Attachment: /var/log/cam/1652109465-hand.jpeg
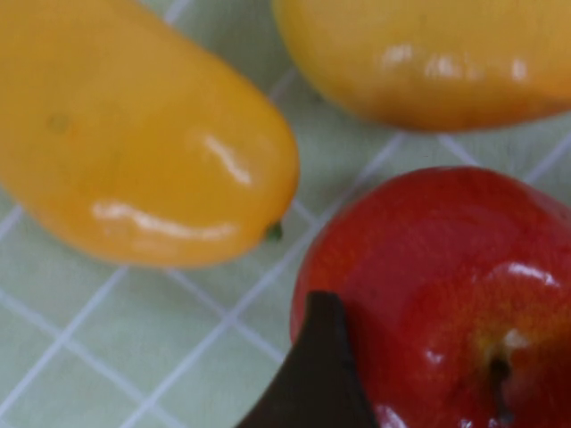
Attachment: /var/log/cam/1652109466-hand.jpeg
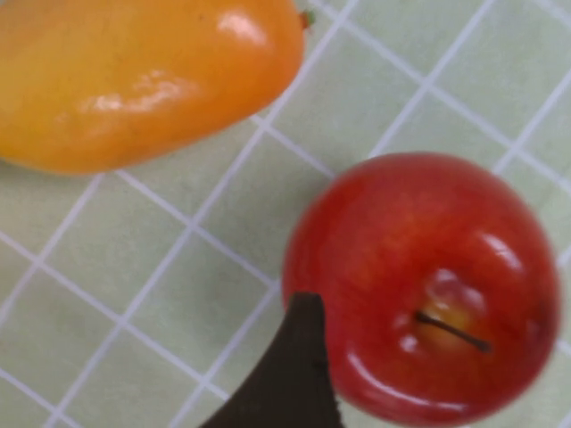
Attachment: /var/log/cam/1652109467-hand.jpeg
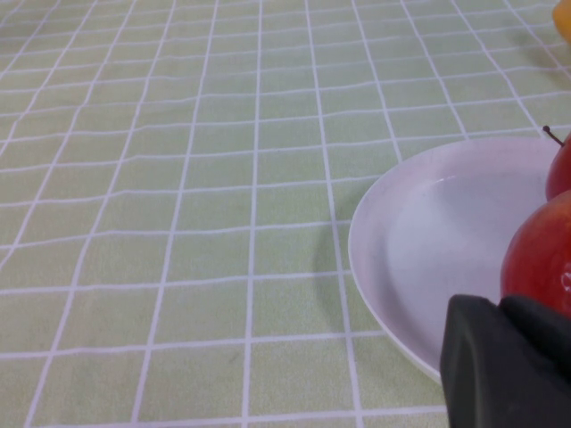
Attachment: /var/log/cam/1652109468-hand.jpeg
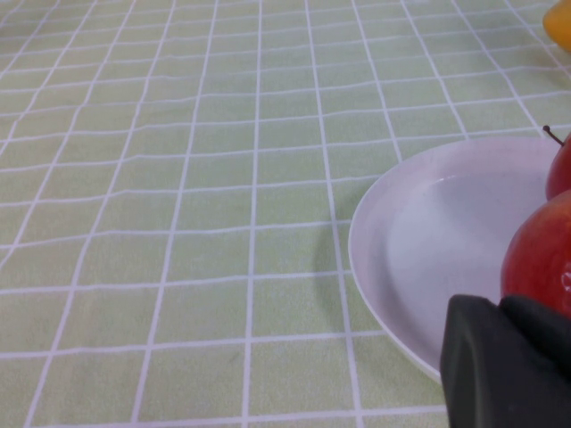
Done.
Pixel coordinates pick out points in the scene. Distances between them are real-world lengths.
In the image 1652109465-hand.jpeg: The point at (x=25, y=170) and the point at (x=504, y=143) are 13.8 centimeters apart.
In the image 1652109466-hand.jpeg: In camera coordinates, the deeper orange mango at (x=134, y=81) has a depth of 16.0 centimeters.
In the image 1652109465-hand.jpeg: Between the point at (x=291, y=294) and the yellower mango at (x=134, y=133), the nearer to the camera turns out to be the yellower mango at (x=134, y=133).
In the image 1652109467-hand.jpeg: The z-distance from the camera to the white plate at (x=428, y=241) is 29.6 centimeters.
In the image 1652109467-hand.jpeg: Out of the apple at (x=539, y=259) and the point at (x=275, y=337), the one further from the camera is the point at (x=275, y=337).
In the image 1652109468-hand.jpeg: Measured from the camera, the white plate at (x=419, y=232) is 30.2 centimeters away.
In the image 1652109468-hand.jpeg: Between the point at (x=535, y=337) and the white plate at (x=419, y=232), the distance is 21.4 centimeters.
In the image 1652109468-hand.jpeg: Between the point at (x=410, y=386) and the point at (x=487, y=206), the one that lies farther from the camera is the point at (x=487, y=206).
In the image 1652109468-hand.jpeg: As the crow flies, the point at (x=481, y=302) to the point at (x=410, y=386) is 14.1 centimeters.
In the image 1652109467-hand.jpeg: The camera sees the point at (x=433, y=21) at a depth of 51.2 centimeters.
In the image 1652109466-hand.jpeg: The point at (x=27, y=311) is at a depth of 21.3 centimeters.
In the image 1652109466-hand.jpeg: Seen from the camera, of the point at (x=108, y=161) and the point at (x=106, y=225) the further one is the point at (x=106, y=225).
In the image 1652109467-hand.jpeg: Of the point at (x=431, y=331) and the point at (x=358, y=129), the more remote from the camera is the point at (x=358, y=129).
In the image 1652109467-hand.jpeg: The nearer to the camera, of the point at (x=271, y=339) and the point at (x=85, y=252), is the point at (x=271, y=339).
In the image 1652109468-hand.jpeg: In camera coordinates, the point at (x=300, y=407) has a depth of 23.3 centimeters.
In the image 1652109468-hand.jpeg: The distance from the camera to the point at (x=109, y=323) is 27.5 centimeters.
